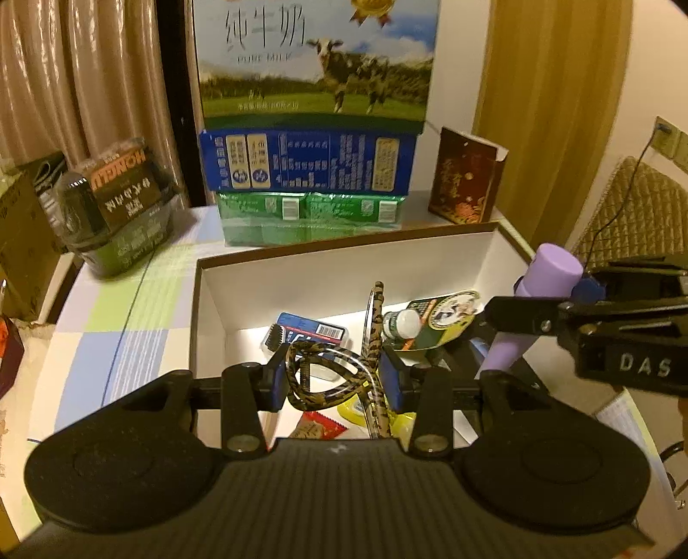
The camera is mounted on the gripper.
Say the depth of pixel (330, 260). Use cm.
29.6

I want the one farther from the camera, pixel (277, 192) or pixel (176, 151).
pixel (176, 151)

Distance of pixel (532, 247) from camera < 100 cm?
Yes

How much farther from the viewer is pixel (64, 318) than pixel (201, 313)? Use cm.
8.6

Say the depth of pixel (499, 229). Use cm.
32.9

